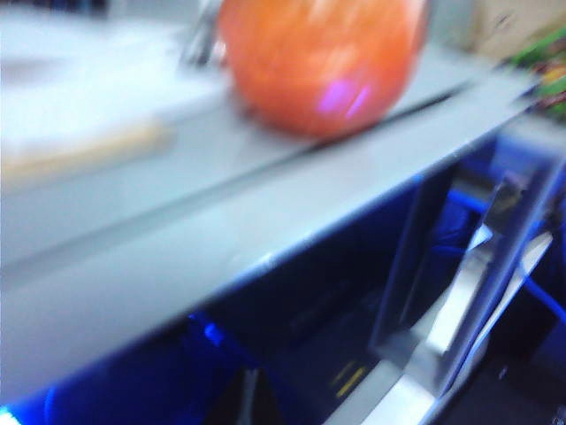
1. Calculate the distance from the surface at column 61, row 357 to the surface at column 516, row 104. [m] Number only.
0.277
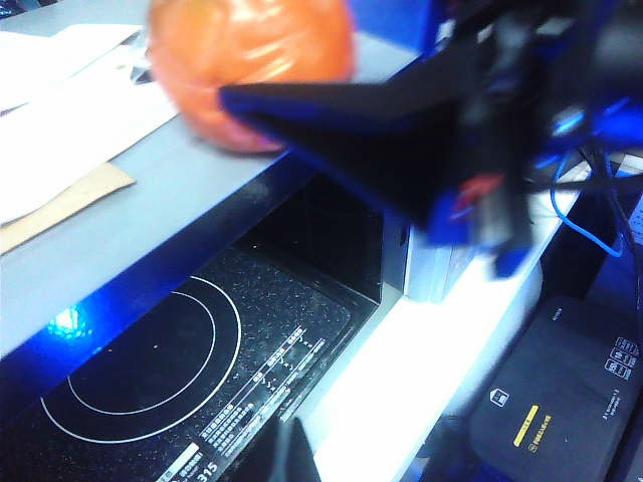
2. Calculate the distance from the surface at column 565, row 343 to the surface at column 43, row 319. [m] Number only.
0.707
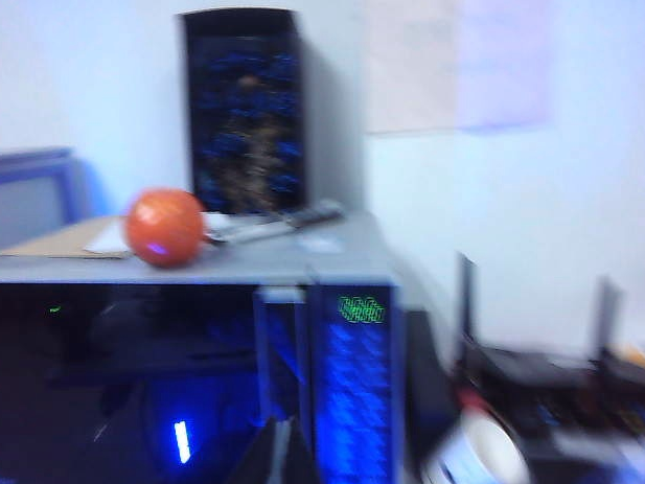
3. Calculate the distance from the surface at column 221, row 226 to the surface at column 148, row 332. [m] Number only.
0.249
